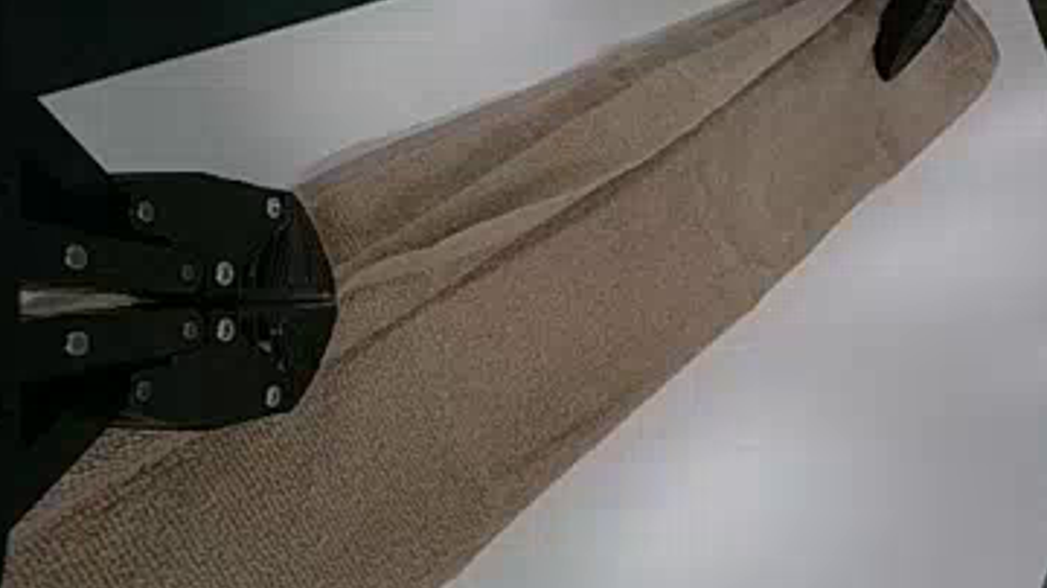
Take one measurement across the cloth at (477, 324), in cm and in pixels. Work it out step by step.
True span ~ 15.4 cm
Edges: (335, 166), (588, 447)
Apparent span = sqrt((588 - 335)**2 + (447 - 166)**2) = 378 px
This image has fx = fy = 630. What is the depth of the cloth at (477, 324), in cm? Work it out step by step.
Depth = focal length * true span / apparent span = 630 * 15.4 / 378 = 25.7 cm
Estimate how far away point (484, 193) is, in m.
0.26
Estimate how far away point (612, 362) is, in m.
0.29
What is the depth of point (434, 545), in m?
0.23
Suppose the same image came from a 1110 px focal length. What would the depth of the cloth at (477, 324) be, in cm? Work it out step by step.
Depth = focal length * true span / apparent span = 1110 * 15.4 / 378 = 45.2 cm
